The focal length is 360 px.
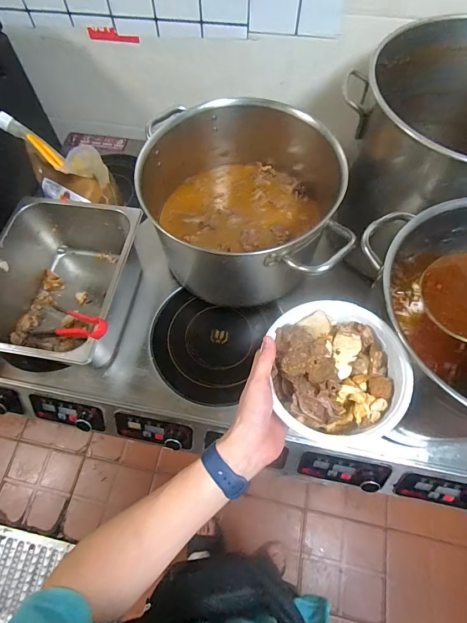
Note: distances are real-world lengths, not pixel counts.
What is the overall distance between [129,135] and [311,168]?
622mm

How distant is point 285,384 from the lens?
444 mm

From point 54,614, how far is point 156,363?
444mm

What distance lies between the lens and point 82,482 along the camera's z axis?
4.534ft

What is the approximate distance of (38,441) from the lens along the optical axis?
1478 millimetres

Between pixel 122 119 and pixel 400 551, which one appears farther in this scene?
pixel 400 551

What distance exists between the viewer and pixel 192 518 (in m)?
0.373

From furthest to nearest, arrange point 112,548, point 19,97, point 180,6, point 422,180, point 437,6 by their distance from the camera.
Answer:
point 19,97 > point 180,6 > point 437,6 > point 422,180 > point 112,548

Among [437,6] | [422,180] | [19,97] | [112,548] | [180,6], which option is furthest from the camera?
[19,97]

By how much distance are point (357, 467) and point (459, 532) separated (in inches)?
44.44

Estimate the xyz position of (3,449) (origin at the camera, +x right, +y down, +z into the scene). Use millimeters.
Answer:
(-958, 573, 1428)

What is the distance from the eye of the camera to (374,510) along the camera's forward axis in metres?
1.370

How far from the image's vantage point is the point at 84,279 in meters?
0.832

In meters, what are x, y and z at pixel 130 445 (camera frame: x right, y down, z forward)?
(-0.429, 0.550, 1.440)

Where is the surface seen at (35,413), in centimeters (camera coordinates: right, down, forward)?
(-40.7, 20.9, 70.8)

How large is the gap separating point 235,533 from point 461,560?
871 mm

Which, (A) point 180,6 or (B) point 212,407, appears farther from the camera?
(A) point 180,6

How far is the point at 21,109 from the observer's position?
34.44 inches

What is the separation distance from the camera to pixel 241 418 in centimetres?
39.0

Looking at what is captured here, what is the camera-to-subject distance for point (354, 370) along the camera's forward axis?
0.440 metres

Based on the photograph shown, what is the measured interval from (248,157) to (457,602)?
1.742m

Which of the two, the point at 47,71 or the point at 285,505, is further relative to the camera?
the point at 285,505

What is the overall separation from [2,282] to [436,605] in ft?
6.055
